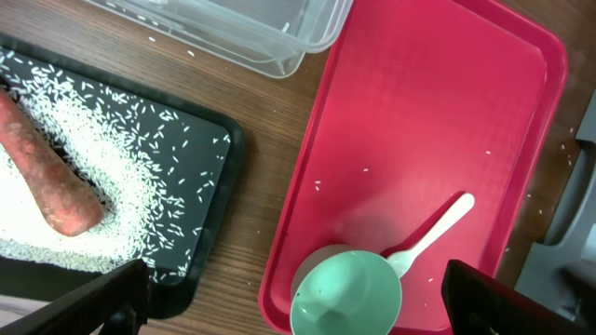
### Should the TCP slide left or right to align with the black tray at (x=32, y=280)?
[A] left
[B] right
[A]

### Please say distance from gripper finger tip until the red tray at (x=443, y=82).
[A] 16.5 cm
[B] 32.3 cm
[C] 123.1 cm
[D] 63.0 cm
[B]

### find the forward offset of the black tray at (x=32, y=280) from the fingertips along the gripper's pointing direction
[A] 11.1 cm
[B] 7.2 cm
[A]

